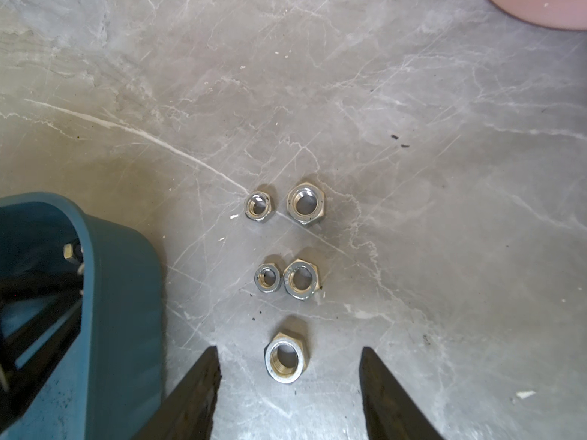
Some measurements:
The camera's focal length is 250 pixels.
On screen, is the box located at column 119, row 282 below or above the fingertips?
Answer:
In the picture, the box located at column 119, row 282 is above the fingertips.
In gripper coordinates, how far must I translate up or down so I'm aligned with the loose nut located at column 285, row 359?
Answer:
It's 5.4 centimetres down.
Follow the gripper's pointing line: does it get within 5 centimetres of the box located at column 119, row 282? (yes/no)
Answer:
no
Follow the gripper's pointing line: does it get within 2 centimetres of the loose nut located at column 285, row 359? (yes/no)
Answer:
no
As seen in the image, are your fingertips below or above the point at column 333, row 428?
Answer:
In the image, the fingertips are above the point at column 333, row 428.
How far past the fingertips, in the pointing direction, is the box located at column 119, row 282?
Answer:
About 4.5 centimetres along the axis.
